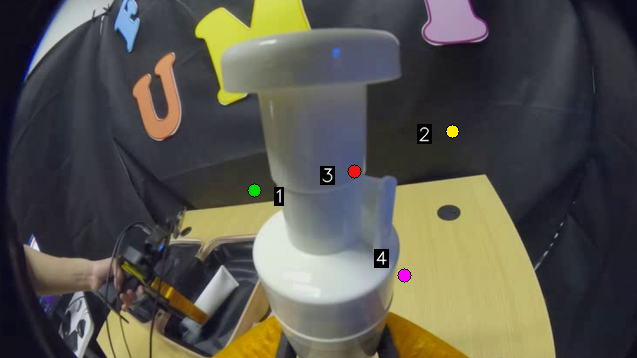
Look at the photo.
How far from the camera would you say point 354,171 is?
6.3 cm.

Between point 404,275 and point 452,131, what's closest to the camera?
Point 404,275.

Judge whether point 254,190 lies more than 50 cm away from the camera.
Yes.

